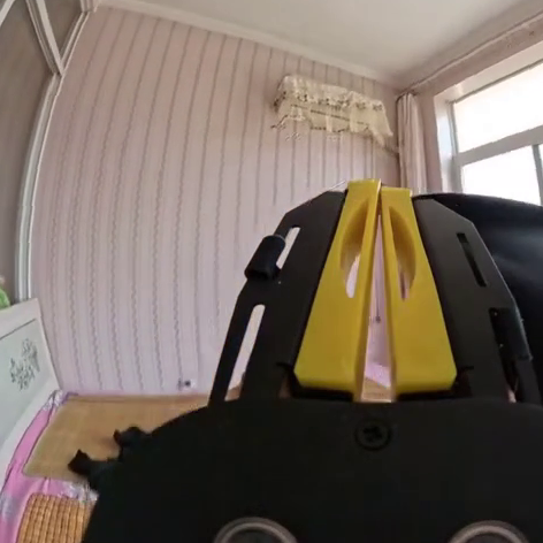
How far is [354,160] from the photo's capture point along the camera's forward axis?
2.496m

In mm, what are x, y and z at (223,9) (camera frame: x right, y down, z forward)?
(-501, -1808, 1884)

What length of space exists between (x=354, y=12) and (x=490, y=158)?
5.387 ft

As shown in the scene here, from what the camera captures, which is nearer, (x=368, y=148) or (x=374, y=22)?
(x=374, y=22)

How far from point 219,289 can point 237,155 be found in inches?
35.87

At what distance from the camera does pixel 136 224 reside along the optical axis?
205.7cm

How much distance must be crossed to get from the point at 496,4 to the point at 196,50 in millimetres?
2296

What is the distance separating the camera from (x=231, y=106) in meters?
2.172

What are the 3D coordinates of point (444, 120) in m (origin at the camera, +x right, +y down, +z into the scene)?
(1.539, -1.353, 2.409)

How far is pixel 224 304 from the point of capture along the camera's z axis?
225.9 cm

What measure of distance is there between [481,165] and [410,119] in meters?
0.807

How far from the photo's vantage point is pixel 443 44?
1949 mm

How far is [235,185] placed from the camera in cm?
221.8

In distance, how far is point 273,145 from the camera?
2.281 metres

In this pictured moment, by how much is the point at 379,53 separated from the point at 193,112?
1.670 meters

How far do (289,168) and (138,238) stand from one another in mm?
1161

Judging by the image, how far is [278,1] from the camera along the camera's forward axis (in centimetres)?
174.7

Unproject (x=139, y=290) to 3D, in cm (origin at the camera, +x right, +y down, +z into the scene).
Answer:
(-84.6, 15.1, 209.2)

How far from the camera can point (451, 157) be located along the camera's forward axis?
2451mm
